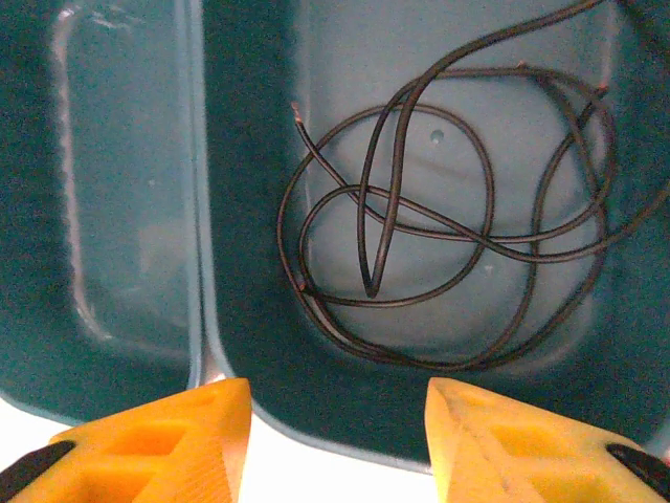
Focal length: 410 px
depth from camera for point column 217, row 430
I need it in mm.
71 millimeters
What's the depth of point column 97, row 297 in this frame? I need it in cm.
27.1 centimeters
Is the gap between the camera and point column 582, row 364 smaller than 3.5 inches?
nope
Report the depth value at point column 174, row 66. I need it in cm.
22.5 centimeters
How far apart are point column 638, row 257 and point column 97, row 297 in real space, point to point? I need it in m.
0.297 meters
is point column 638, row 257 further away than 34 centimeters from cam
nope
